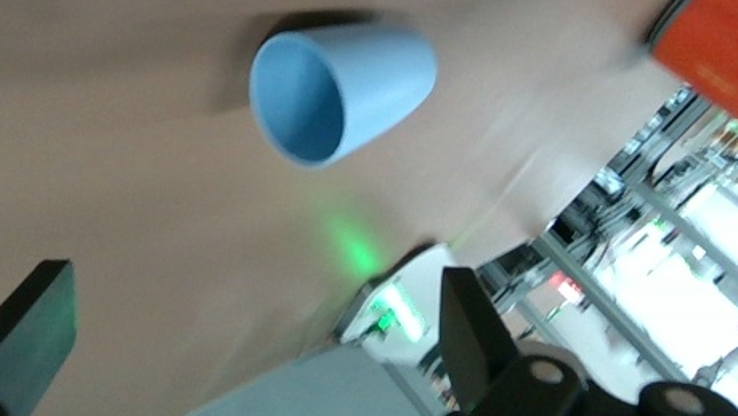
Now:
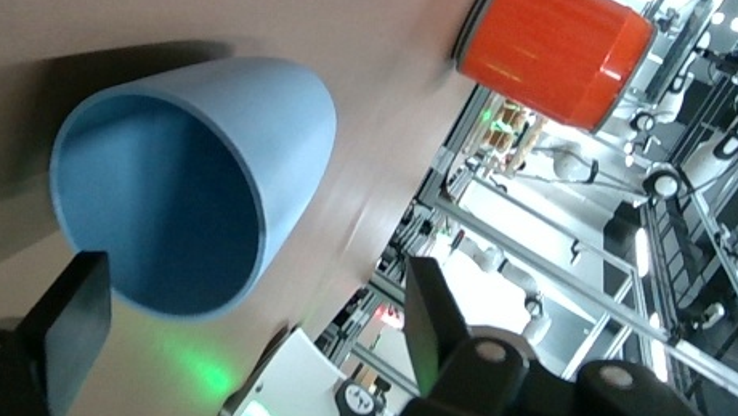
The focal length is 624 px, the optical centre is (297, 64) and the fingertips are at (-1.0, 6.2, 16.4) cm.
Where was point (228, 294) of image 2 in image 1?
[323, 156]
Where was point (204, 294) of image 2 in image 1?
[315, 153]
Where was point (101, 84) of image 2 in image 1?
[283, 29]
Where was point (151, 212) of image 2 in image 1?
[303, 105]
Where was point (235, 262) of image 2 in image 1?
[331, 142]
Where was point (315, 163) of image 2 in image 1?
[406, 101]
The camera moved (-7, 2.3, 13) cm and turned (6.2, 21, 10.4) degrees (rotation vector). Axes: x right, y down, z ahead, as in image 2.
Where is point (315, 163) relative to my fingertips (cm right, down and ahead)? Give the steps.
Same point in image 1: (406, 101)
Lens distortion: small
With the camera's turn undone = (406, 101) rotated by (-6.2, -21, -10.4) degrees = (187, 170)
Parallax in x = 187 - 315 = -128 px
Pixels from centre = 187 - 297 = -110 px
Depth = (focal length × move right - pixels from centre × move ahead) / parallax = (624 × (-7) - (-110) × 13) / (-128) = (-4368 - (-1430)) / (-128) = -2938 / (-128) = 23.0 cm
Right of the camera = (x - centre x) × depth / focal length = (315 - 297) × 23.0 / 624 = 0.7 cm
Down from the camera = (y - centre y) × depth / focal length = (163 - 64) × 23.0 / 624 = 3.6 cm
Offset = (right, down, depth) - fingertips = (0.7, 3.6, 23.0) - (-1.0, 6.2, 16.4) = (1.7, -2.6, 6.6) cm
Is that point where the fingertips would close? no
